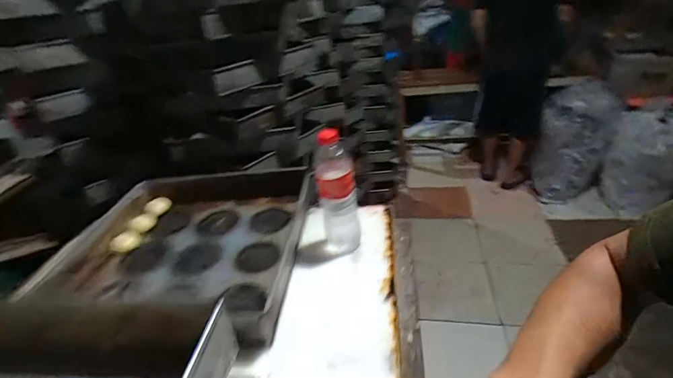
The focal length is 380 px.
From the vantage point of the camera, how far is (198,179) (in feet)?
2.784

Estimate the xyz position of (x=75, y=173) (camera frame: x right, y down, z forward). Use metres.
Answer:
(-0.970, -0.056, 1.419)

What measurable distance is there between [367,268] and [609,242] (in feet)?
1.314

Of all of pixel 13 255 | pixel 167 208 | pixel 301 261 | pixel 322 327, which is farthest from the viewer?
pixel 13 255

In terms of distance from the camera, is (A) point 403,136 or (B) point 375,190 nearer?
(B) point 375,190

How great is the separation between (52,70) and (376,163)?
1456 millimetres

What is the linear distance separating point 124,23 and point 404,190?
1.682 meters

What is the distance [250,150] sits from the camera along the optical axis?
120.7 centimetres

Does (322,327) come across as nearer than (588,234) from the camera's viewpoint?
Yes

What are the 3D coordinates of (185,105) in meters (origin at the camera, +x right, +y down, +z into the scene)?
(-0.448, -0.248, 1.133)

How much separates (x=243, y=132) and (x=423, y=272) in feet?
3.792

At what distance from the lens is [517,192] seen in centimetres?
226.8

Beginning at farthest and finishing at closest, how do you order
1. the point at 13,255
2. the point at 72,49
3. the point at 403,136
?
the point at 403,136, the point at 13,255, the point at 72,49

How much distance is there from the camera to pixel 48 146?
1429 mm

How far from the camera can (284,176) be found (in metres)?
0.845

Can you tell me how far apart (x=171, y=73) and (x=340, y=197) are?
29.38 inches

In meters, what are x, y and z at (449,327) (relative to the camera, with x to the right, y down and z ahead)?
(0.429, 0.526, 1.455)

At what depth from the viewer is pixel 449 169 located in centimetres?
257.6

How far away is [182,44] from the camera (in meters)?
1.036

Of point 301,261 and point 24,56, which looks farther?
point 24,56

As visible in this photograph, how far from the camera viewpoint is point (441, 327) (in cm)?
145.1

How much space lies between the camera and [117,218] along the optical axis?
2.551 ft

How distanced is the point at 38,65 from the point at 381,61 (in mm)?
1556
